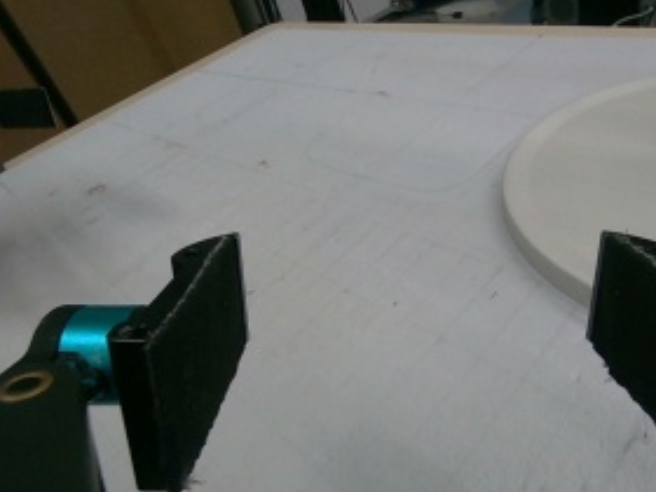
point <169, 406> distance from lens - 2.8 in
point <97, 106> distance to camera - 75.0 in
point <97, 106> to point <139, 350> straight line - 81.6 in
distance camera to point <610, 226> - 8.4 in
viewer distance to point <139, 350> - 2.6 in
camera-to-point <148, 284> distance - 12.2 in
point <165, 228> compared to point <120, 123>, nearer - Point <165, 228>
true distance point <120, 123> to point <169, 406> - 22.1 in
